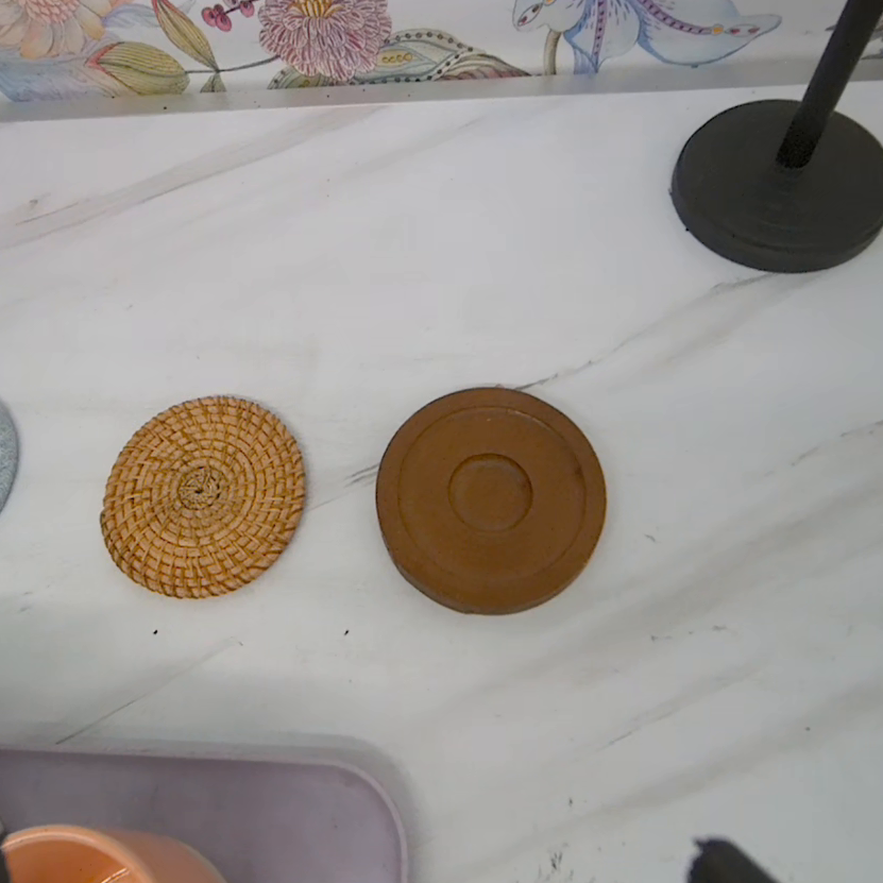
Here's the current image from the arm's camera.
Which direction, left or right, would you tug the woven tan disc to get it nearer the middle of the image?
right
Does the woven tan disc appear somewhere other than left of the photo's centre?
no
